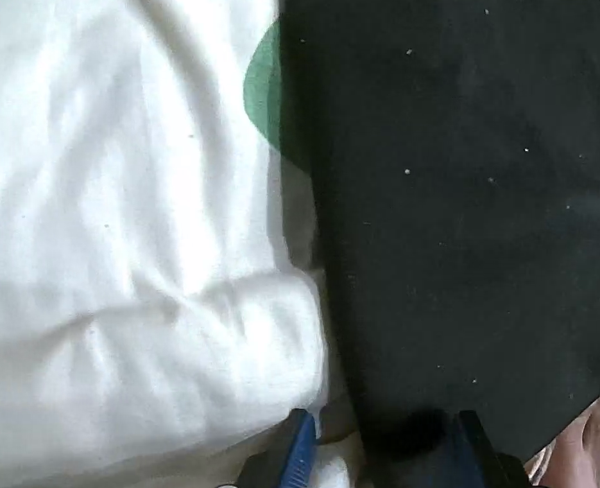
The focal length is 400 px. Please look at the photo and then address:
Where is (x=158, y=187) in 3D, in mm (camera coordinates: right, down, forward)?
(-38, -16, 102)

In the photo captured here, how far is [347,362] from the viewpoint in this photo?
109mm

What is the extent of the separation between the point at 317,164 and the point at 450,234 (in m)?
0.047

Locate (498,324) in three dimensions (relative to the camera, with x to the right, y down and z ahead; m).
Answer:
(0.070, 0.027, 0.126)

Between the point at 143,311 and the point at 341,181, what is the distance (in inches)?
2.50

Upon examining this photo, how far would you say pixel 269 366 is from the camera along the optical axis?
10.2 centimetres

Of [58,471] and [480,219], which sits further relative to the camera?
[480,219]

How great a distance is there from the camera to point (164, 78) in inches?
4.00

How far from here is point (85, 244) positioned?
9.5 cm

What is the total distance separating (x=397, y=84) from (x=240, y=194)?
55mm

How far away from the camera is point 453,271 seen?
0.387 feet

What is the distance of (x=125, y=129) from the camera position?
0.099 metres

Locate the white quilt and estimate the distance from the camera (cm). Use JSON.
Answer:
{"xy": [61, 210], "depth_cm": 9.3}

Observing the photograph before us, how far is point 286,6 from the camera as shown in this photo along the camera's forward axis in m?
0.101

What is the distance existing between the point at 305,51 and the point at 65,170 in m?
0.072

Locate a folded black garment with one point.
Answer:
(478, 146)

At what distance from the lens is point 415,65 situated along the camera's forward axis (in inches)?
4.33
